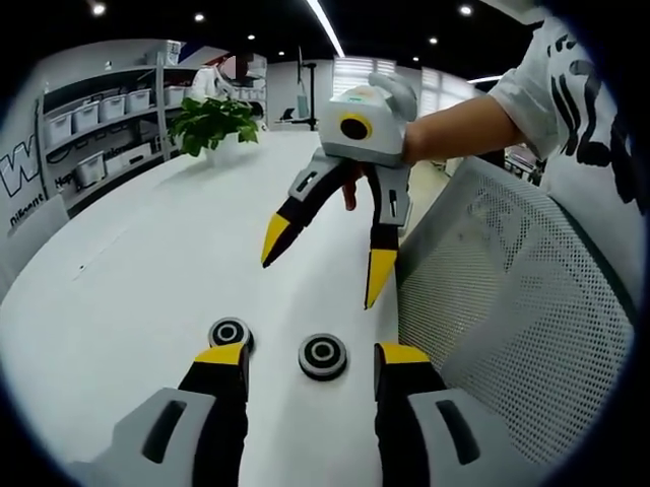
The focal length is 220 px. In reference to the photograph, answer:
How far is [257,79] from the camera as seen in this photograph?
10.500 feet

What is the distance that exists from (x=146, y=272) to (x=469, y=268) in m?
0.440

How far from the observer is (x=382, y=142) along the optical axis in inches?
6.15

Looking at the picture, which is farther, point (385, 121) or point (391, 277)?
point (391, 277)

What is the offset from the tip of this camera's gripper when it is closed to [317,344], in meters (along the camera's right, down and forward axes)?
(-0.006, 0.027, 0.062)

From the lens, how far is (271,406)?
0.143m

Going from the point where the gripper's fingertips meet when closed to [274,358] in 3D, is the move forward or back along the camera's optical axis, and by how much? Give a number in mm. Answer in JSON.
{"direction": "forward", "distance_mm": 66}

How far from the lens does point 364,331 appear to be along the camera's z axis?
21.1 centimetres

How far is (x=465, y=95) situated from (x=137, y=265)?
6.292 m

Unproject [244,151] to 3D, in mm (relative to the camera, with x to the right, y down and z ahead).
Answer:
(-383, -483, 959)

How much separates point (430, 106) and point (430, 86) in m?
0.540

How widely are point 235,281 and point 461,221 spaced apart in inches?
11.63

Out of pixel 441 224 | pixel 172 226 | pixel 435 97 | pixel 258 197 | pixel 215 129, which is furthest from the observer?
pixel 435 97

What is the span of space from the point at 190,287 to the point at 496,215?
37.7cm

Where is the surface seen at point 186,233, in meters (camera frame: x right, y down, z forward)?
(-0.252, -0.026, 0.348)

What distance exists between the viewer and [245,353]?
97 mm

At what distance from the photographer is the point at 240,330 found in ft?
0.604

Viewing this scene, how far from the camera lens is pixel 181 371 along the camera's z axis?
153 millimetres

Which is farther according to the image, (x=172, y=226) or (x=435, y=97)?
(x=435, y=97)

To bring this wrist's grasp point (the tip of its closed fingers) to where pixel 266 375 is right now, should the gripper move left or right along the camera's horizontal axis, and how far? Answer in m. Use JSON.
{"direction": "left", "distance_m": 0.052}

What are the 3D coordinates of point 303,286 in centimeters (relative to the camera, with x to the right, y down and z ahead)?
(-2.1, 4.8, 26.1)

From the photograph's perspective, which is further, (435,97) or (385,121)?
(435,97)

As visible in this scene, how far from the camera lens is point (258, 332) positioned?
204 millimetres

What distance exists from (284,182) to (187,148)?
45.1cm

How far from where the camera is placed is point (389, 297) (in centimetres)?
25.0

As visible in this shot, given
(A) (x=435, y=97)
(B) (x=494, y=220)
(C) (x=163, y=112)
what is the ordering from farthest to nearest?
(A) (x=435, y=97) > (C) (x=163, y=112) > (B) (x=494, y=220)

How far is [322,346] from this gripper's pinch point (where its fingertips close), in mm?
67
